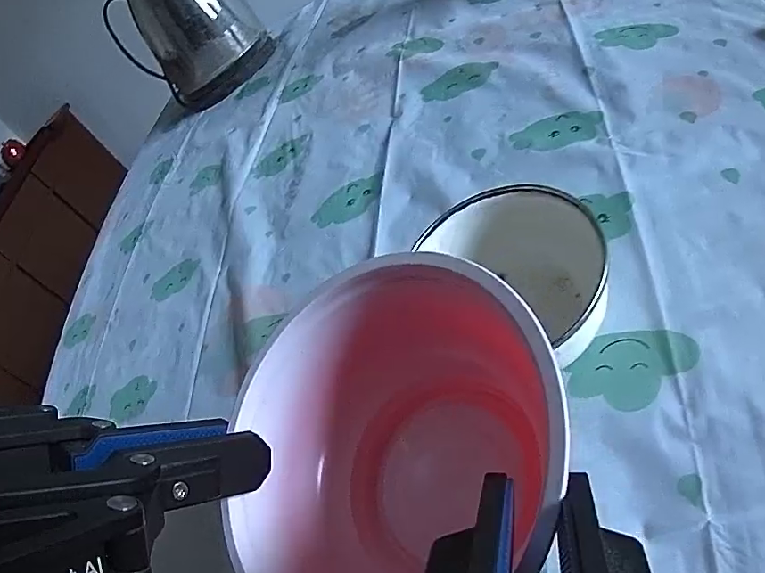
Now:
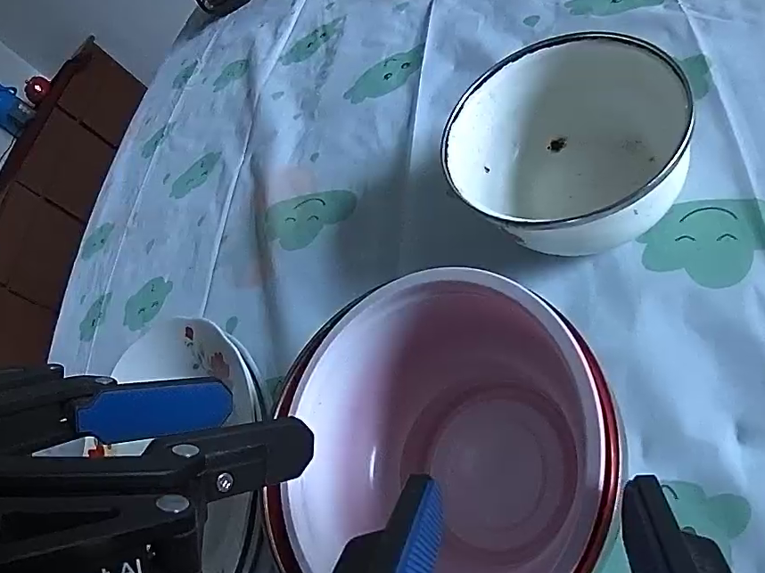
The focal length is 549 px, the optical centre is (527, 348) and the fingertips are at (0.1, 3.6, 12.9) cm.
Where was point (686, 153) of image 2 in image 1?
[605, 291]
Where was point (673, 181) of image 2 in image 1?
[595, 316]
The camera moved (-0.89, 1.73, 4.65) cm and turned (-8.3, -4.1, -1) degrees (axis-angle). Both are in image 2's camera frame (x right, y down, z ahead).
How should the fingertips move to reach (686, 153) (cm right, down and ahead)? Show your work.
Same point in image 1: (605, 291)
Lens distortion: too large to triangulate
Depth by eye ≈ 18.5 cm
Right of the camera ≈ 5.8 cm
Down from the camera ≈ -7.1 cm
From the fingertips = (right, down, depth) - fingertips = (5.8, -7.1, 18.5) - (0.1, 3.6, 12.9) = (5.7, -10.7, 5.6) cm
Between the fingers? no
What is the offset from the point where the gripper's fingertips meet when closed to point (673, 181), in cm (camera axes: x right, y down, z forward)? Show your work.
Same point in image 1: (595, 316)
Lens distortion: too large to triangulate
Depth by eye ≈ 18.9 cm
Right of the camera ≈ 5.3 cm
Down from the camera ≈ -6.1 cm
From the fingertips = (right, down, depth) - fingertips = (5.3, -6.1, 18.9) - (0.1, 3.6, 12.9) = (5.2, -9.7, 6.0) cm
Between the fingers? no
